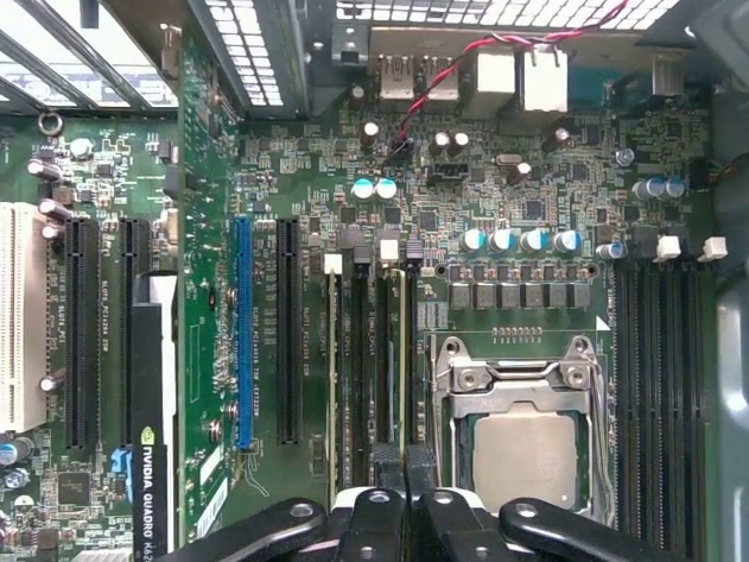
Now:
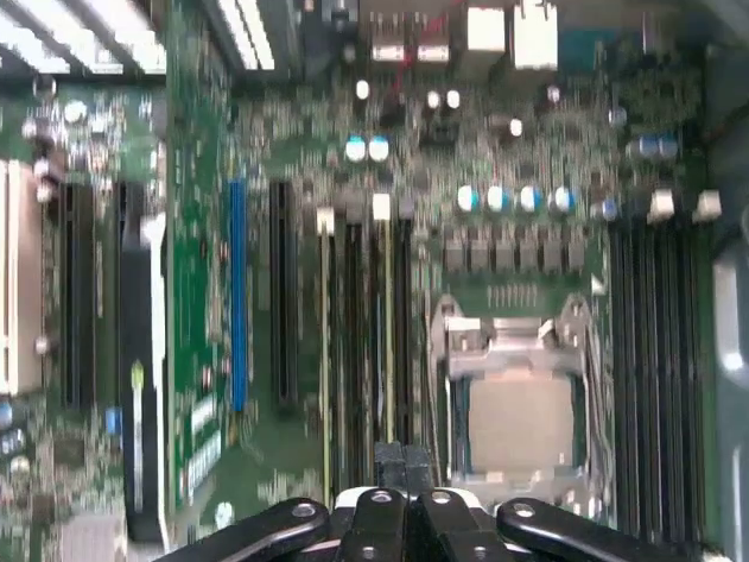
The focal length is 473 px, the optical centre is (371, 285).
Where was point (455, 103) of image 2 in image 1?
[463, 142]
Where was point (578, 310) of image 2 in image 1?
[583, 348]
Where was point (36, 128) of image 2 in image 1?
[42, 165]
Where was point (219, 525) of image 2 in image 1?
hidden
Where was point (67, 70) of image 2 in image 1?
[73, 104]
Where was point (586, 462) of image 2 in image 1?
[589, 501]
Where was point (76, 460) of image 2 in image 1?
[81, 496]
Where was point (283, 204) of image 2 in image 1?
[290, 242]
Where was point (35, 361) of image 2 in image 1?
[39, 399]
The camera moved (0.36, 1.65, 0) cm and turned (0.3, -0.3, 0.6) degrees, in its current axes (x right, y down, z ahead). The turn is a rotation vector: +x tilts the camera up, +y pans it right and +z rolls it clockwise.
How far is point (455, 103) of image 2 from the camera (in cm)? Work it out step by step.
Same point in image 1: (463, 142)
Lens distortion: small
With the camera's turn undone = (463, 142) rotated by (-0.3, 0.3, -0.6) degrees = (464, 144)
Parallax in y = 144 − 103 = 41 px
Pixels from centre = 144 − 285 = -141 px
Depth = (focal length × move down − pixels from centre × move ahead) / parallax = (473 × 1.65 − (-141) × 0) / 41 = (780.45 − 0) / 41 = 780.45 / 41 = 19.0 cm
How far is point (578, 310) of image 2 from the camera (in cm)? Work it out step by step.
Same point in image 1: (583, 348)
Lens distortion: small
With the camera's turn undone = (583, 348) rotated by (-0.3, 0.3, -0.6) degrees = (587, 348)
Parallax in y = 348 − 310 = 38 px
Pixels from centre = 348 − 285 = 63 px
Depth = (focal length × move down − pixels from centre × move ahead) / parallax = (473 × 1.65 − 63 × 0) / 38 = (780.45 − 0) / 38 = 780.45 / 38 = 20.5 cm
